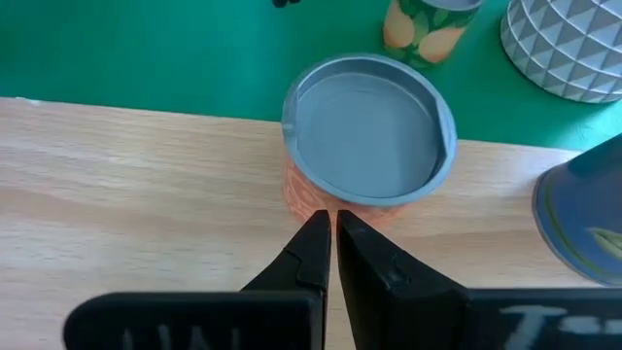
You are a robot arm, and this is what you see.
### What is the distance between the camera and the green-and-yellow can at <427, 23>? Use meters.
0.224m

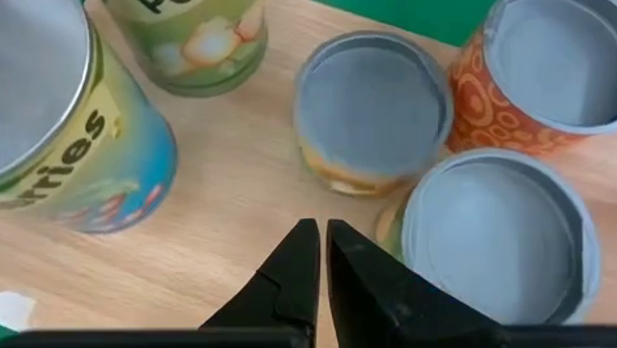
### What is the distance between the camera and the orange can at <560, 62>? Use meters.
0.165m

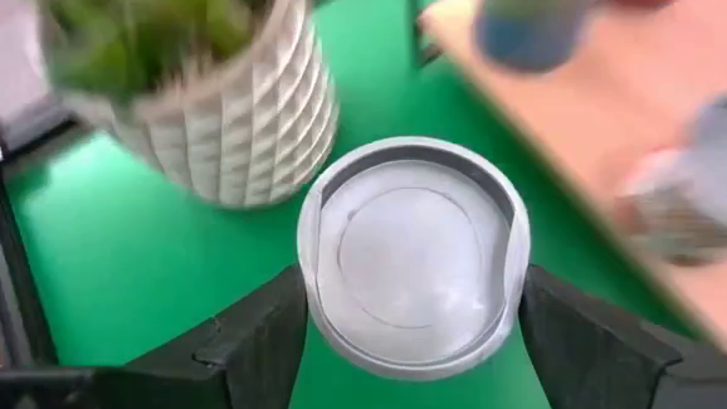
### What is the distance between the camera and the white pot at <242, 121>? Use meters.
0.207m

